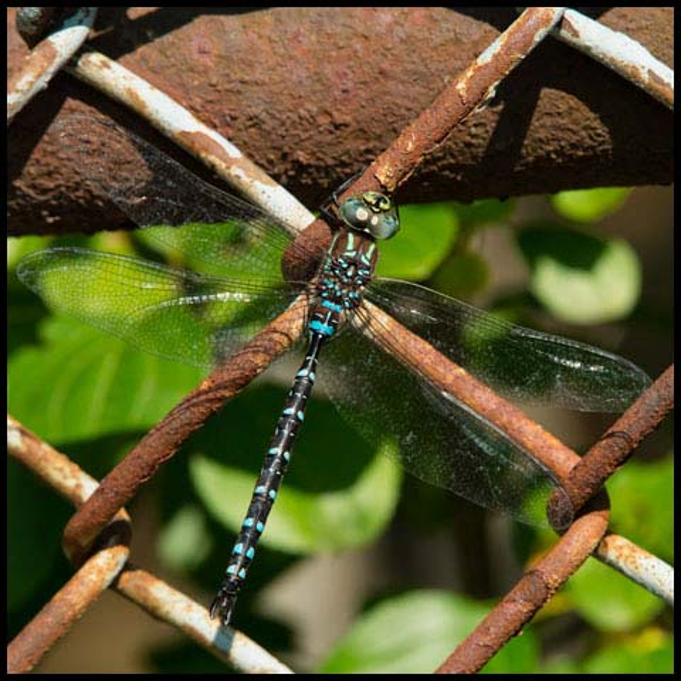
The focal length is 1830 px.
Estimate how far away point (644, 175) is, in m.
0.234
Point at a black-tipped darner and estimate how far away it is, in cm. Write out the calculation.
Position in the image: (334, 317)
Opposite edges: (36, 253), (615, 410)
Span in the image = sqrt((615 - 36)^2 + (410 - 253)^2) = 600 px
Real span ≈ 8.3 cm
Distance = focal length * real span / span in the image = 1830 * 8.3 / 600 = 25.3 cm
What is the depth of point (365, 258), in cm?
25.5
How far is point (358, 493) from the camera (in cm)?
29.5
